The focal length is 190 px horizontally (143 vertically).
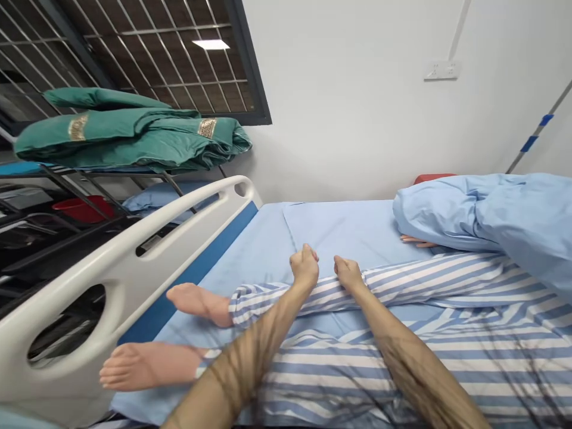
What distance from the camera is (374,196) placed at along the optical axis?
118.9 cm

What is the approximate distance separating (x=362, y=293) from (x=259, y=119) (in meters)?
1.323

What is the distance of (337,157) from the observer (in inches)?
48.23

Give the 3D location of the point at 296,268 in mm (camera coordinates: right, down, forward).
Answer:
(24, 145, 381)

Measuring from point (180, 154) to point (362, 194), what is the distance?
1006 mm

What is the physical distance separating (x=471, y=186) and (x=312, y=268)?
0.567m

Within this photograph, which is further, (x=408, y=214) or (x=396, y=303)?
(x=408, y=214)

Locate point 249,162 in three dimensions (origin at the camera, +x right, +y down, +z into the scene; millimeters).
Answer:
(-260, -523, 1541)

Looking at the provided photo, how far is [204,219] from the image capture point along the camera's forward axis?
0.666m

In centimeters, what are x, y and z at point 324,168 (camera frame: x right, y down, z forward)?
(26.2, -41.9, 124.7)

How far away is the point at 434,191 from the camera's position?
1.626 ft

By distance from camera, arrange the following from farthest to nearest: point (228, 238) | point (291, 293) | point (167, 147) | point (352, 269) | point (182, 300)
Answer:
1. point (167, 147)
2. point (228, 238)
3. point (182, 300)
4. point (352, 269)
5. point (291, 293)

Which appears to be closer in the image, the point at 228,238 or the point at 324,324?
the point at 324,324

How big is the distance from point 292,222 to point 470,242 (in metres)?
0.652

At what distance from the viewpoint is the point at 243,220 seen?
895 millimetres

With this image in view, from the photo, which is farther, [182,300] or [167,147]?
[167,147]

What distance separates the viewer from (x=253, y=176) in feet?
5.157

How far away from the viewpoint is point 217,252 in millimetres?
742

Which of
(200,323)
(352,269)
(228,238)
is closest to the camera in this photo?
(352,269)

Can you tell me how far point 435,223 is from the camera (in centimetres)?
47.0

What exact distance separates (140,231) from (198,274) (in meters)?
0.242

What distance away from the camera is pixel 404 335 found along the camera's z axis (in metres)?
0.262

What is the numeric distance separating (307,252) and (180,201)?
0.422 m
